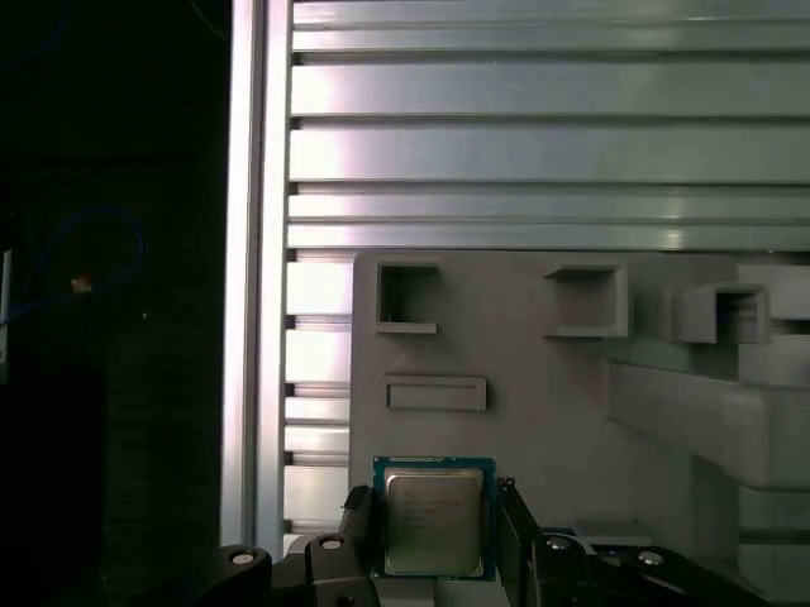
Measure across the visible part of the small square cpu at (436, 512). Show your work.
Actual span ≈ 3.4 cm
Edge pixels: (436, 458), (436, 577)
Span in the image = 577 - 458 = 119 px
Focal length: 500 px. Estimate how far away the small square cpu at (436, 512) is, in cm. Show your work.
Depth = focal length * actual span / span in the image = 500 * 3.4 / 119 = 14.3 cm
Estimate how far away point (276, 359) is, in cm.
29.5
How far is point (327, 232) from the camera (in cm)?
29.8
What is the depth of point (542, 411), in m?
0.280
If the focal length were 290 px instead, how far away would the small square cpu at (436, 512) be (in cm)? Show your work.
Depth = focal length * actual span / span in the image = 290 * 3.4 / 119 = 8.3 cm
